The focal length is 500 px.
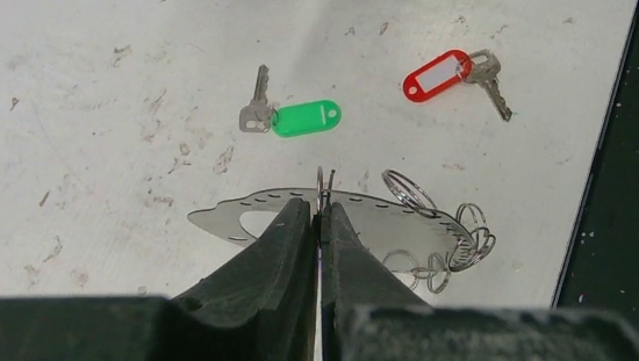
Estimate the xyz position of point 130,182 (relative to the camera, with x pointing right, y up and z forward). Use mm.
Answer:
(-134, -1, 363)

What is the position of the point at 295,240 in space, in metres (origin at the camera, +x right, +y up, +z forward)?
(-0.005, -0.013, 0.110)

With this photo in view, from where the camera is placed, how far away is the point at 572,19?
0.328 meters

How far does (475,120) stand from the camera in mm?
323

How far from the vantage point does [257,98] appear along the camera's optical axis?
1.181ft

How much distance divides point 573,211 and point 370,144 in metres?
0.131

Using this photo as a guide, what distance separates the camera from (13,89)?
40.9cm

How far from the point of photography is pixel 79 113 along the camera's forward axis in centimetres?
38.9

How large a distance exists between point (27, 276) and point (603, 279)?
1.226ft

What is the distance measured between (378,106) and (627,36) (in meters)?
0.170

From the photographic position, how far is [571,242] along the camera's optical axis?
292 mm

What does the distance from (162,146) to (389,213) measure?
0.171 meters

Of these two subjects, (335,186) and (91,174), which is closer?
(335,186)

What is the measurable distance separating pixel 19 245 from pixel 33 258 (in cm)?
1.7

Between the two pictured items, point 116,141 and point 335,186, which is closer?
point 335,186

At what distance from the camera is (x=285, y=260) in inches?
3.87

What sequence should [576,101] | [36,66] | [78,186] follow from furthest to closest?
1. [36,66]
2. [78,186]
3. [576,101]

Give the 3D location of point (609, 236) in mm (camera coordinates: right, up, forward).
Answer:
(169, -32, 288)

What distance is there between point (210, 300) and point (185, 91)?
32.0cm

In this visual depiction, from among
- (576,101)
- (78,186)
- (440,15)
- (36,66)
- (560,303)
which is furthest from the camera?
(36,66)

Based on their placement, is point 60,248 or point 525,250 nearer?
point 525,250

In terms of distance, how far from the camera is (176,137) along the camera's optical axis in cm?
36.5

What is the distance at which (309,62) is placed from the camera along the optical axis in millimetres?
360
